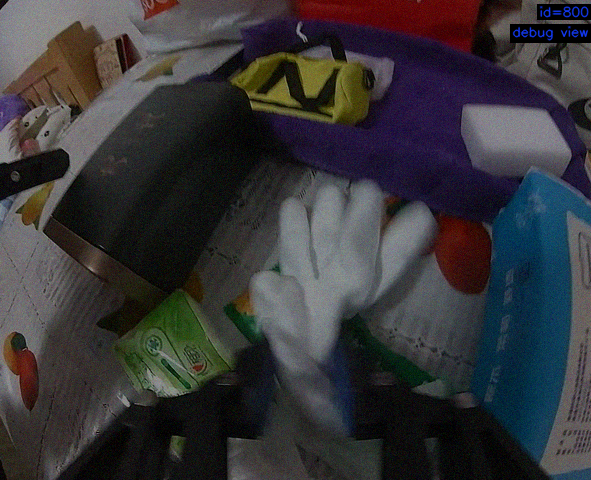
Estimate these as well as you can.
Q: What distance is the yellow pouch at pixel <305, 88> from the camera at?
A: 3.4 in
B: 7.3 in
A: B
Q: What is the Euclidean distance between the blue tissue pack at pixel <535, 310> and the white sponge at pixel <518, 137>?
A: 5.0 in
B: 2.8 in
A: A
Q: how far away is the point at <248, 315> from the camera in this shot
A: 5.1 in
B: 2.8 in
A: A
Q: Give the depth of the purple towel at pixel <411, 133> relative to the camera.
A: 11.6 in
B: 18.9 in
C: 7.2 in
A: C
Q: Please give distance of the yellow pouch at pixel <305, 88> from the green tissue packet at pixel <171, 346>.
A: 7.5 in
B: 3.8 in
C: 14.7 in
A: A
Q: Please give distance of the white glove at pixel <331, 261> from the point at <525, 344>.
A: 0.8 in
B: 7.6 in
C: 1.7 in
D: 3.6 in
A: D
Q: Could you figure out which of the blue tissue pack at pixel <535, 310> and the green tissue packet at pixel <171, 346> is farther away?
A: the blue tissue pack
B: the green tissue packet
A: B
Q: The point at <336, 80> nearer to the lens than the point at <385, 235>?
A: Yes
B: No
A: B
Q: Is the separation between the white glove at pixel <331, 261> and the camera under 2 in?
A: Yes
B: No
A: B
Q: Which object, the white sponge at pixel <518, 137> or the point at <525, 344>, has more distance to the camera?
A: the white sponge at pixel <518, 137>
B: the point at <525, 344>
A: A
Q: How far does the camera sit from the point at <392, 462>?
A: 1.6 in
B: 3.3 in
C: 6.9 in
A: A
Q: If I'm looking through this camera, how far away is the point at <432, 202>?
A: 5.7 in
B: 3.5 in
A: A
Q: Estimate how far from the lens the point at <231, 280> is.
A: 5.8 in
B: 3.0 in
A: A
